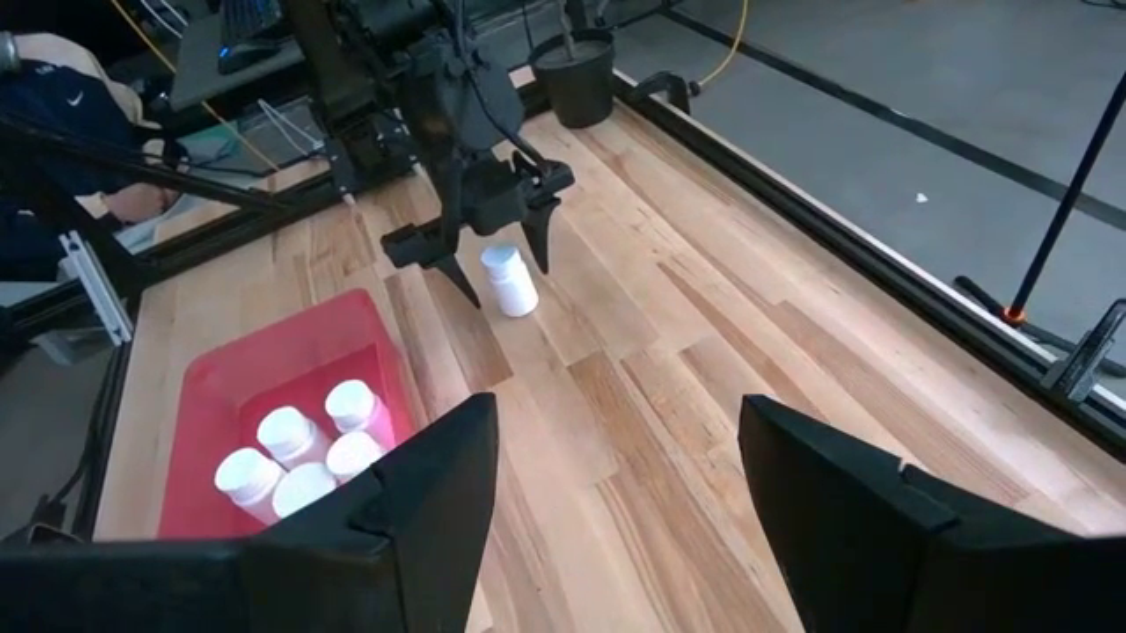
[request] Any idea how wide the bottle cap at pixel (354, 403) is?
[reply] I'd put it at 42 millimetres.
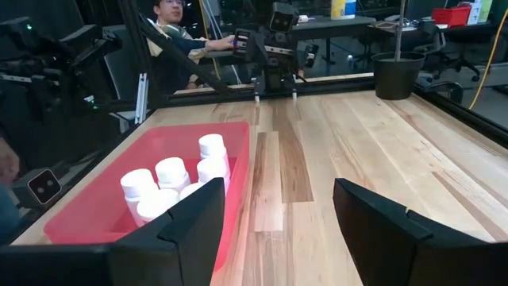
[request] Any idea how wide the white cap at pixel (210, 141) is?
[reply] I'd put it at 33 millimetres.
